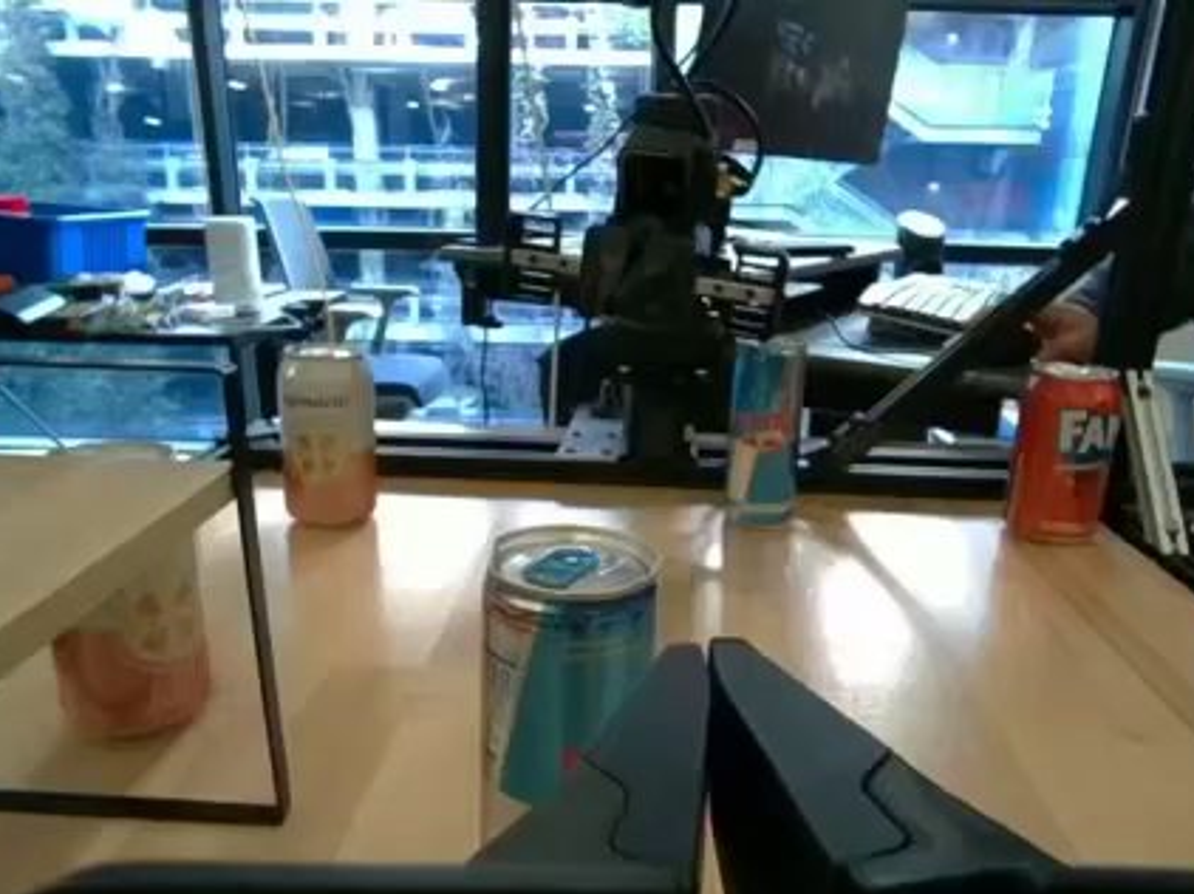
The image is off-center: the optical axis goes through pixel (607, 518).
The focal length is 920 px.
### xyz of the silver lid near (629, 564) relative to the camera, in cm, axes x right, y down, z forward.
[0.6, 1.3, 26.5]

